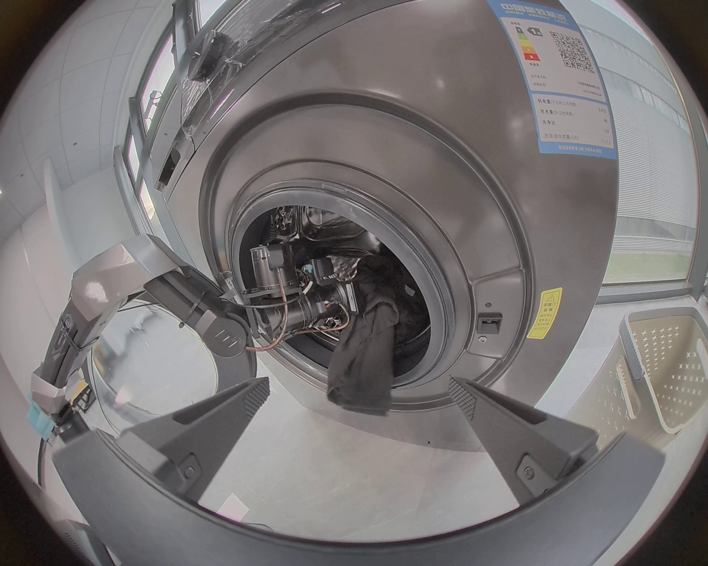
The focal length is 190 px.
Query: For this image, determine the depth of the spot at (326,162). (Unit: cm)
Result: 13 centimetres
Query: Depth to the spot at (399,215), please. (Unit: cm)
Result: 14 centimetres
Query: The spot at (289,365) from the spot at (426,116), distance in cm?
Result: 45 centimetres
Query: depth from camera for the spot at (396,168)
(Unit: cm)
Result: 12 centimetres
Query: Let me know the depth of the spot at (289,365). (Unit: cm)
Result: 39 centimetres
